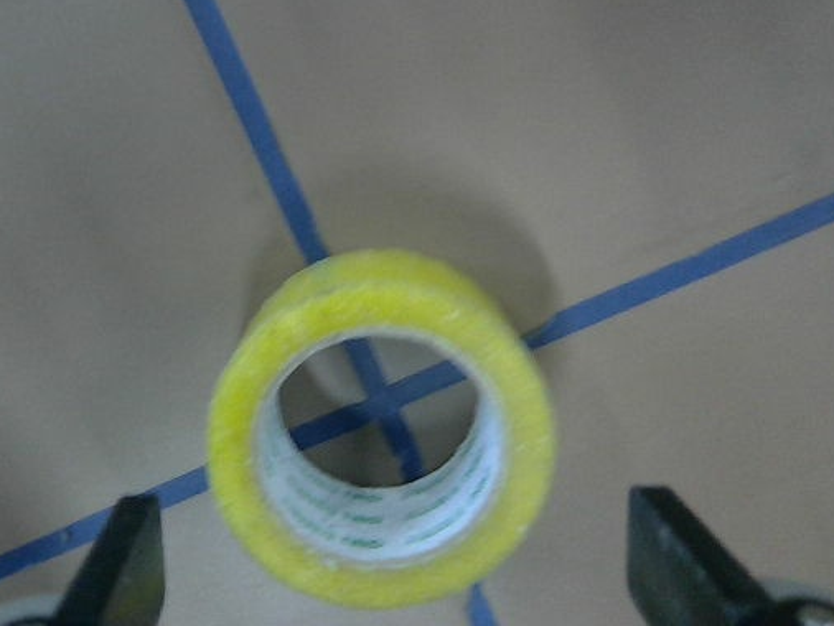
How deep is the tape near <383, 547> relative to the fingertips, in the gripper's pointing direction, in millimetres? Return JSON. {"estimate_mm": 88}
